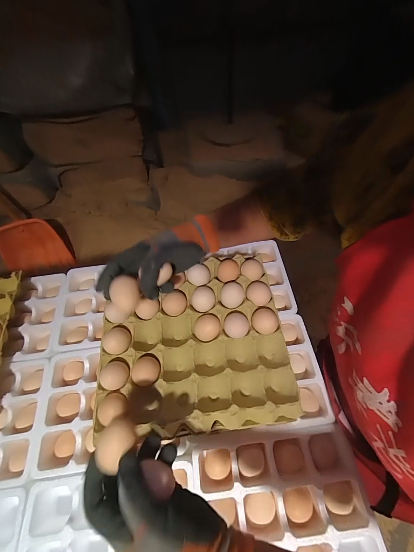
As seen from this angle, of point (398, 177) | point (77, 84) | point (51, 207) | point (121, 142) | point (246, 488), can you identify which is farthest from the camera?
point (51, 207)

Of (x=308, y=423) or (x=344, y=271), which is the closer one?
(x=344, y=271)

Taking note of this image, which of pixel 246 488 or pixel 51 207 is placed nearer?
pixel 246 488

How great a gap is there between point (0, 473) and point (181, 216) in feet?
5.301

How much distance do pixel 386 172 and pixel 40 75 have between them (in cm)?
143.6

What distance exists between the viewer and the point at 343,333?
0.970ft

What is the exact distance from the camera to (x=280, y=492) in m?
0.357

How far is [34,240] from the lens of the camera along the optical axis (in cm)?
152.4

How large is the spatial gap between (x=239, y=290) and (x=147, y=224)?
121.1 centimetres

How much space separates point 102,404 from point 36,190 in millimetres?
1640

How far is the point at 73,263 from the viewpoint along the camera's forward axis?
152.8cm

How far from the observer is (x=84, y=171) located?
148.9 centimetres

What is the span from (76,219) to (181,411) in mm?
1693

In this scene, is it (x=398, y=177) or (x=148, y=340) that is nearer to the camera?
(x=398, y=177)

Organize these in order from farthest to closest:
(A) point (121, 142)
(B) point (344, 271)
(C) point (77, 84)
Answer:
(A) point (121, 142) → (C) point (77, 84) → (B) point (344, 271)

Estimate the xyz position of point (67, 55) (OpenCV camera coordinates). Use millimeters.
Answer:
(-581, -920, 981)

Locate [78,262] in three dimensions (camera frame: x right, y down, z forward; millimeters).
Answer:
(-807, -90, 1520)

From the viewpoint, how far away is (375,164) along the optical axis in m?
0.202

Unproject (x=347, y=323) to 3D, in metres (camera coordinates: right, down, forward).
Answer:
(0.164, 0.055, 0.285)

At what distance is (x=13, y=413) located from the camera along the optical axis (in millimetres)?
441

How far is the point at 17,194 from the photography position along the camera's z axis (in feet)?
4.863

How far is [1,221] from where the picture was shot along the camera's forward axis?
5.466 ft

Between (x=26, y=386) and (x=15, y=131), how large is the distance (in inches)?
53.19
